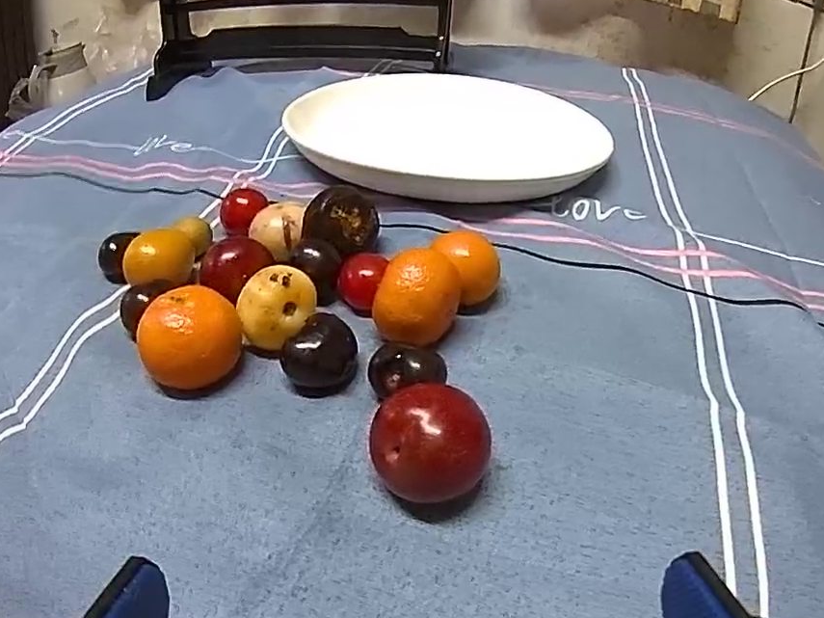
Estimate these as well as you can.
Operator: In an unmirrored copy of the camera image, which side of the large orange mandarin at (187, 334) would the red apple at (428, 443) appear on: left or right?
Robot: right
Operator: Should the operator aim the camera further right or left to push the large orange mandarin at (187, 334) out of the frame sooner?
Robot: right
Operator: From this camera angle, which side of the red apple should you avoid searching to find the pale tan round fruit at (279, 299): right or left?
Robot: right
